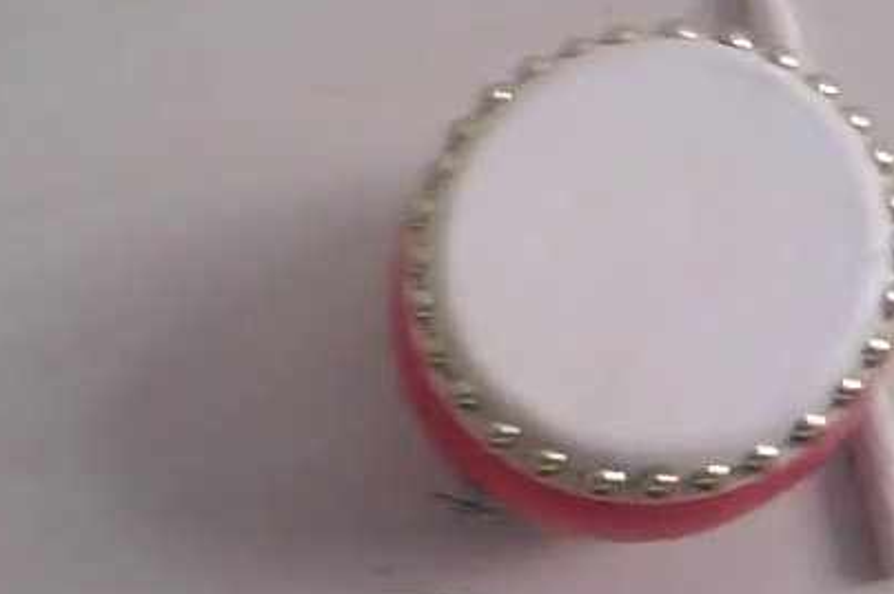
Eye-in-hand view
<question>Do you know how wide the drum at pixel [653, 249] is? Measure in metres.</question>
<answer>0.114 metres</answer>
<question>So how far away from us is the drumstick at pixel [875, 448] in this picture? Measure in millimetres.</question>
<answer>351 millimetres, roughly.</answer>
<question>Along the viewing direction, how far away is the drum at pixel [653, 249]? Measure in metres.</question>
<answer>It's about 0.260 metres away.</answer>
